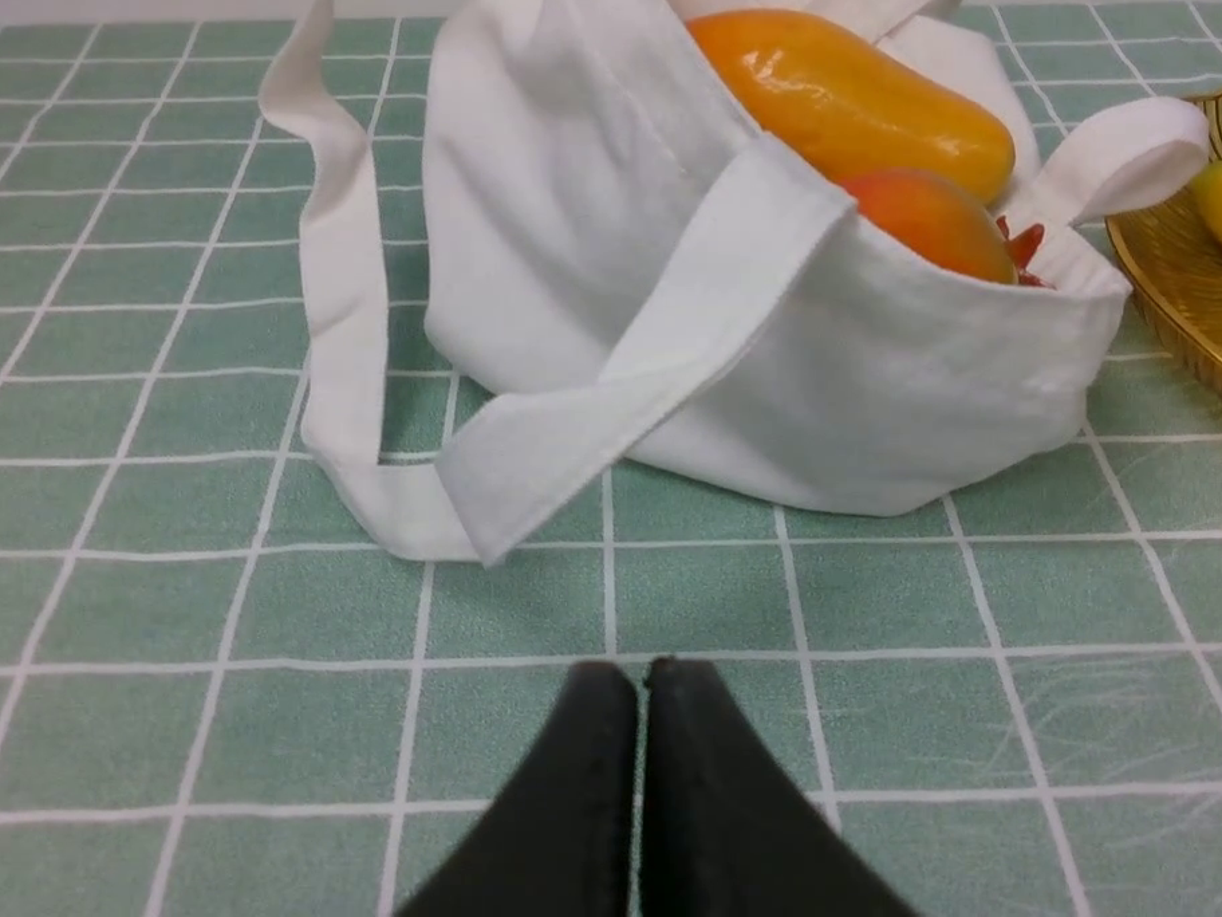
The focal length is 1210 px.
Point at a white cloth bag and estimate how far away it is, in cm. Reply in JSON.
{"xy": [697, 325], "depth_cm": 23.4}
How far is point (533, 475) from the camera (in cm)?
22.9
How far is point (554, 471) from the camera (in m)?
0.226
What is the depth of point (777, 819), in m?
0.085
